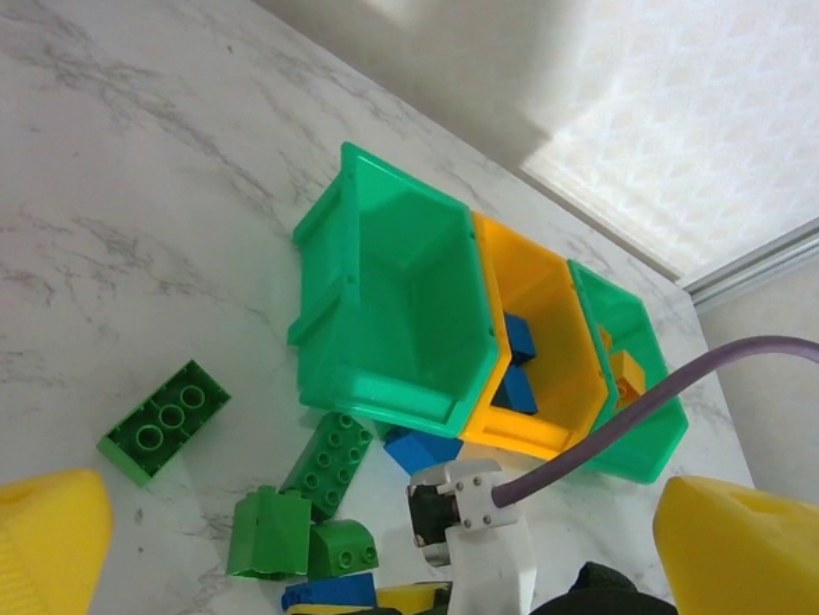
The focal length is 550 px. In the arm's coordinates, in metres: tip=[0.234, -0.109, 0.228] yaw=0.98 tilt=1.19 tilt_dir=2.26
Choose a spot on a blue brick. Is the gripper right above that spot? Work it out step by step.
Blue brick: at (355, 591)
Where the gripper would land: (99, 607)
Gap right in the picture ≈ 0.118 m
Gap up in the picture ≈ 0.014 m
Picture right, in the arm's axes = (cos(yaw), sin(yaw)) = (cos(0.98), sin(0.98)) = (0.557, 0.830)
Picture up, in the arm's axes = (-sin(yaw), cos(yaw)) = (-0.830, 0.557)
Move = gap right × picture right + gap up × picture up = 0.118 × (0.557, 0.830) + 0.014 × (-0.830, 0.557) = (0.054, 0.106) m
Target = tip + move = (0.234, -0.109) + (0.054, 0.106) = (0.288, -0.003) m
Distance to move = √(0.054² + 0.106²) = 0.119 m
Lined up (within 0.02 m)? 0.119 ≥ 0.02, so no
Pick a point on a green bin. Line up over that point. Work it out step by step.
Green bin: at (393, 331)
Where the gripper would land: (99, 607)
Gap right in the picture ≈ 0.162 m
Gap up in the picture ≈ 0.210 m
Picture right, in the arm's axes = (cos(yaw), sin(yaw)) = (cos(0.98), sin(0.98)) = (0.557, 0.830)
Picture up, in the arm's axes = (-sin(yaw), cos(yaw)) = (-0.830, 0.557)
Move = gap right × picture right + gap up × picture up = 0.162 × (0.557, 0.830) + 0.210 × (-0.830, 0.557) = (-0.084, 0.251) m
Target = tip + move = (0.234, -0.109) + (-0.084, 0.251) = (0.150, 0.142) m
Distance to move = √((-0.084)² + 0.251²) = 0.265 m
Lined up already (within 0.02 m)? 0.265 ≥ 0.02, so no
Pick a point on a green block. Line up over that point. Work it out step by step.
Green block: at (148, 438)
Where the gripper would land: (99, 607)
Gap right in the picture ≈ 0.000 m
Gap up in the picture ≈ 0.076 m
Picture right, in the arm's axes = (cos(yaw), sin(yaw)) = (cos(0.98), sin(0.98)) = (0.557, 0.830)
Picture up, in the arm's axes = (-sin(yaw), cos(yaw)) = (-0.830, 0.557)
Move = gap right × picture right + gap up × picture up = 0.000 × (0.557, 0.830) + 0.076 × (-0.830, 0.557) = (-0.063, 0.042) m
Target = tip + move = (0.234, -0.109) + (-0.063, 0.042) = (0.171, -0.067) m
Distance to move = √((-0.063)² + 0.042²) = 0.076 m
Lined up already (within 0.02 m)? 0.076 ≥ 0.02, so no
